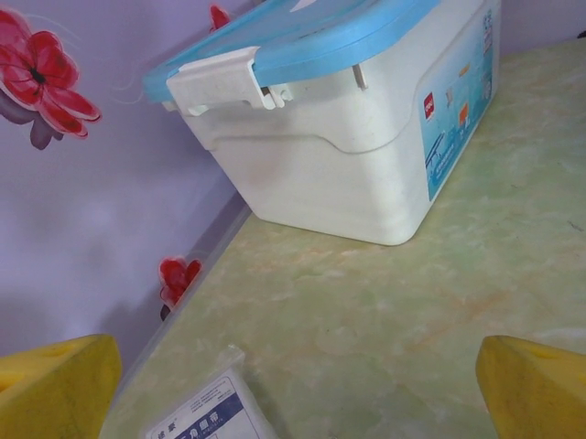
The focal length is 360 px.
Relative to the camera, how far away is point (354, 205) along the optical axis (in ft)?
0.924

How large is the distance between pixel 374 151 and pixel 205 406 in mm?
197

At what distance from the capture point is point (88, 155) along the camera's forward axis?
347mm

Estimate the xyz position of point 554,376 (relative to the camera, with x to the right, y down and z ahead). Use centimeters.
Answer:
(5.0, 3.0, 6.8)

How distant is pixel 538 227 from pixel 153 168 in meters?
0.375

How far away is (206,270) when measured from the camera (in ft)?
1.295

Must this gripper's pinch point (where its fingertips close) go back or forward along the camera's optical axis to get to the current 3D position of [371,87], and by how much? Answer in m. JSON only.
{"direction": "forward", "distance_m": 0.106}

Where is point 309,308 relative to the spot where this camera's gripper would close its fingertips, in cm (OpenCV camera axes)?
(1.2, 4.2, 19.3)

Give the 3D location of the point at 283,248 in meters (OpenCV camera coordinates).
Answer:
(-0.010, 0.029, 0.358)

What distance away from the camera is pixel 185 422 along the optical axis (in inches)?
8.86

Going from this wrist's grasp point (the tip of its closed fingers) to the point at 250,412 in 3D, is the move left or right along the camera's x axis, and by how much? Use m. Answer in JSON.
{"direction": "left", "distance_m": 0.027}

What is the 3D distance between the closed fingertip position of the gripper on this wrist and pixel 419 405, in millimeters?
150

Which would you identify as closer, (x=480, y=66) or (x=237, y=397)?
(x=237, y=397)

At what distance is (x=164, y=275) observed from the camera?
41.8cm

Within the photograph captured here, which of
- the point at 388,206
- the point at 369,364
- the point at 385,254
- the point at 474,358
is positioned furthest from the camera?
the point at 385,254

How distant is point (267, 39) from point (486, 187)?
0.221 meters

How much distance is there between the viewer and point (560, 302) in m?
0.217

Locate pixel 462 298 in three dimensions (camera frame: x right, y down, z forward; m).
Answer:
(0.116, 0.054, 0.244)

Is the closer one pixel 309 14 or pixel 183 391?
pixel 309 14

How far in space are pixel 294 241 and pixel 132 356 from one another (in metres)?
0.215

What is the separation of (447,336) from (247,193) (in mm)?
227

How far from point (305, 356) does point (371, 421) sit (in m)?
0.064

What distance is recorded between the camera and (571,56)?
421 mm

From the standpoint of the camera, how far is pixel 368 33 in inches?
6.86

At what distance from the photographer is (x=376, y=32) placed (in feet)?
0.574

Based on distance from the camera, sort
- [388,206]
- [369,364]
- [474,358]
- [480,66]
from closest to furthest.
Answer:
[474,358], [369,364], [388,206], [480,66]

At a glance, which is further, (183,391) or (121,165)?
(121,165)
